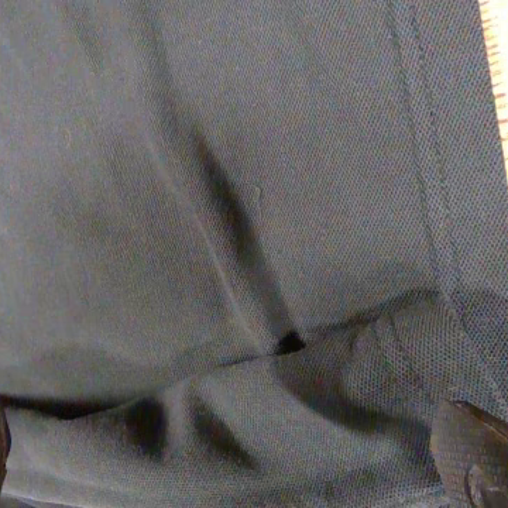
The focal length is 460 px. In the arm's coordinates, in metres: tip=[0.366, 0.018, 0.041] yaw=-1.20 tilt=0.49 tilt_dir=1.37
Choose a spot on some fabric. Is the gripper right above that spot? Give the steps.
Fabric: at (148, 216)
Where the gripper would land: (297, 341)
Gap right in the image ≈ -0.055 m
Gap up in the image ≈ 0.035 m
Image right, in the arm's axes = (cos(yaw), sin(yaw)) = (cos(-1.20), sin(-1.20)) = (0.362, -0.932)
Image up, in the arm's axes = (-sin(yaw), cos(yaw)) = (0.932, 0.362)
Move = gap right × image right + gap up × image up = -0.055 × (0.362, -0.932) + 0.035 × (0.932, 0.362) = (0.013, 0.064) m
Target = tip + move = (0.366, 0.018) + (0.013, 0.064) = (0.379, 0.082) m
Length of the move = √(0.013² + 0.064²) = 0.065 m
Lined up (within 0.02 m)? 0.065 ≥ 0.02, so no
